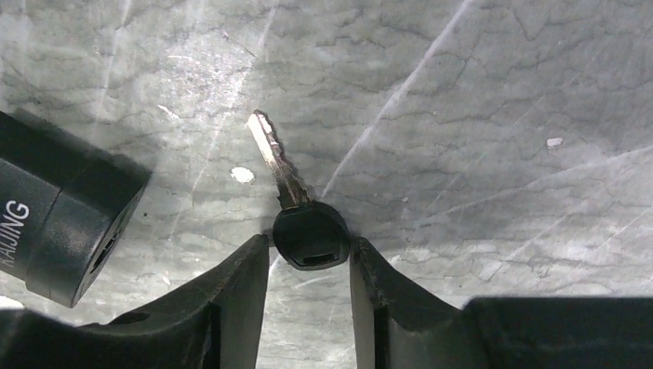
Please estimate how far the spot at pixel <179, 66> lies from the spot at pixel <566, 126>. Measure in mm. Roughly is fine. About 113 mm.
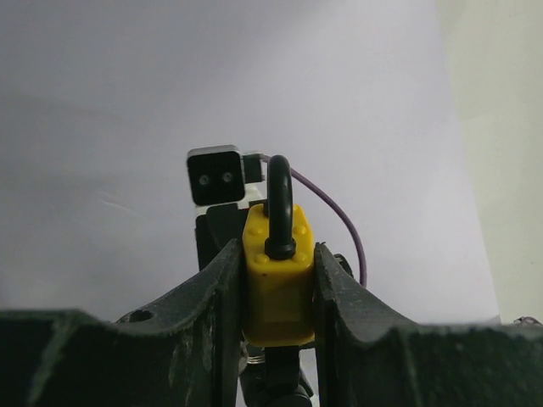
Please estimate how far the spot at pixel <204, 273> lies from the spot at pixel <514, 139>. Measure in mm. Roughly is fine. About 1014 mm.
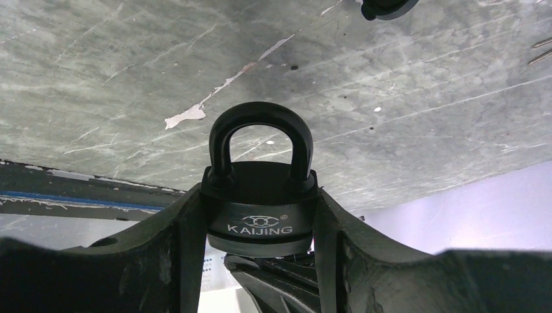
Please estimate how far the spot at pixel <141, 110> lies from the spot at pixel <325, 285>. Measure in mm. Roughly is fine. About 153 mm.
